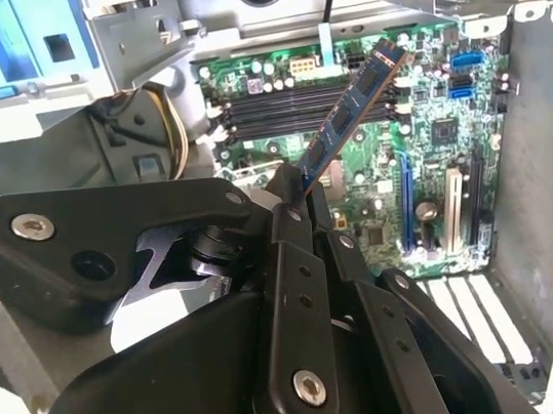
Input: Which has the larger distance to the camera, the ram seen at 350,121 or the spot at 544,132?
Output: The spot at 544,132.
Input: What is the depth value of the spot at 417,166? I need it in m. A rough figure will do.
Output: 0.36 m.
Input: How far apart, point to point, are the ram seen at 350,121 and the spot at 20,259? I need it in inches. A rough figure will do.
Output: 4 in.
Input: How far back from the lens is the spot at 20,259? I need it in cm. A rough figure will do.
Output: 6 cm.
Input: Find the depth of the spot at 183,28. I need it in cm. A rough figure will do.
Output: 30 cm.
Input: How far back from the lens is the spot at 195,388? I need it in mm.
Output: 63 mm.
